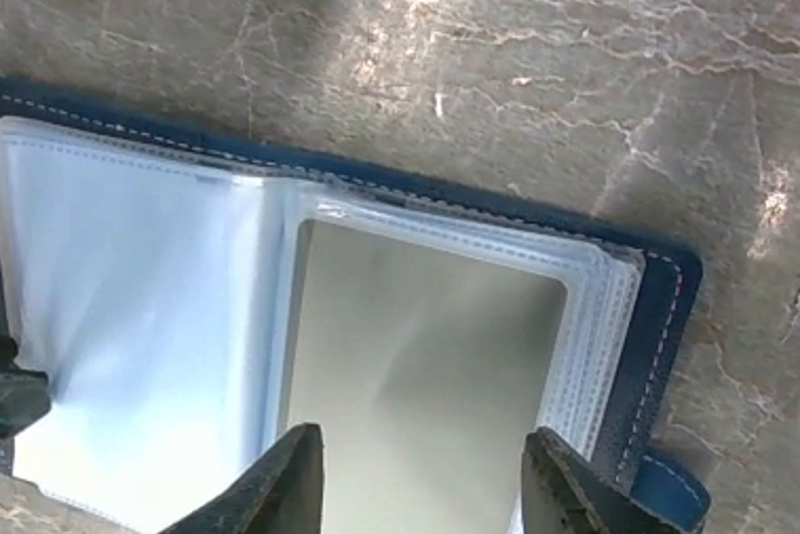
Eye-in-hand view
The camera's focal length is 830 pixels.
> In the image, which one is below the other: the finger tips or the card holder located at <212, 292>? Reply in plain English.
The finger tips appear below the card holder located at <212, 292> in the image.
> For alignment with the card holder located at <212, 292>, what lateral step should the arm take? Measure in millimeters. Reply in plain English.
Seen from the wrist camera, the card holder located at <212, 292> is offset from the fingertips by 44 mm left.
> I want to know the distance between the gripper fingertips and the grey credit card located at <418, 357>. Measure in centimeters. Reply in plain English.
The grey credit card located at <418, 357> lies roughly 2.8 cm from the fingertips.
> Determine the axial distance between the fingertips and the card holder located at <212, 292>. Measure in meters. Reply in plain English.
Looking down the gripper's axis, the fingertips are behind the card holder located at <212, 292> by 0.041 m.
